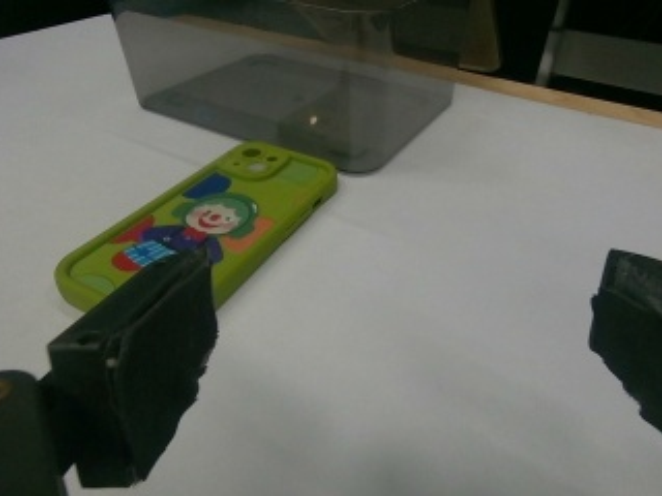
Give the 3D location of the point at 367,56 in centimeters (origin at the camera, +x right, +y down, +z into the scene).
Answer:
(2.0, -10.6, 24.7)

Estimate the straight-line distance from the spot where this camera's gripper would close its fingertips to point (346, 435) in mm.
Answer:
79

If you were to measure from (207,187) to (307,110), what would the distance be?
0.255ft

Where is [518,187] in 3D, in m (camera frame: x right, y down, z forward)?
(0.121, -0.039, 0.283)

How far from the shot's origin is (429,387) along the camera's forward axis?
174mm

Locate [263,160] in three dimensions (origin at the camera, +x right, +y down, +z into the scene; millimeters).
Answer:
(-42, -55, 286)

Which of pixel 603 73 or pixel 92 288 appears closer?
pixel 92 288

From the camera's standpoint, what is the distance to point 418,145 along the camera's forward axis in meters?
0.325

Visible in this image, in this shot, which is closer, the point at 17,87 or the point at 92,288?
the point at 92,288

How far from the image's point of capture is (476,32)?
1.319 ft

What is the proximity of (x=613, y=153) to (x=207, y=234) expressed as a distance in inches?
11.36

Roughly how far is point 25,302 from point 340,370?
14.9 centimetres

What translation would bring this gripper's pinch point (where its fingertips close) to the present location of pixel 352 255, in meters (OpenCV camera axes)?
(-0.004, -0.003, 0.122)

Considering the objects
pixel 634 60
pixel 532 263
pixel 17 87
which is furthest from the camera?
pixel 634 60

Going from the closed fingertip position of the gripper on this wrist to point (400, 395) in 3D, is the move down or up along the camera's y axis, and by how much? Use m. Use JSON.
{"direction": "down", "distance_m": 0.051}

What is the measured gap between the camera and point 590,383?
6.81 inches

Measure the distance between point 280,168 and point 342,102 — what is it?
5.5cm

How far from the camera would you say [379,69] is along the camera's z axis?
0.255m

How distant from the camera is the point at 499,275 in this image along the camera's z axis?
0.724 ft

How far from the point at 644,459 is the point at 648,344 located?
0.364 feet

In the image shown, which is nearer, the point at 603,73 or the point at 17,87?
the point at 17,87

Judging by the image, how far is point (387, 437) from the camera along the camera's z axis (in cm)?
15.9

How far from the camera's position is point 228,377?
180 mm

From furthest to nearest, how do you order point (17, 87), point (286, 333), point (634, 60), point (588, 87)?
1. point (588, 87)
2. point (634, 60)
3. point (17, 87)
4. point (286, 333)

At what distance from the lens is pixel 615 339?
3.20 inches

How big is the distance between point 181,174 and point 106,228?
6.2cm

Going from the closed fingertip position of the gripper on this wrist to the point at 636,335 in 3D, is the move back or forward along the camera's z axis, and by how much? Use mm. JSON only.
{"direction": "back", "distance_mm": 36}
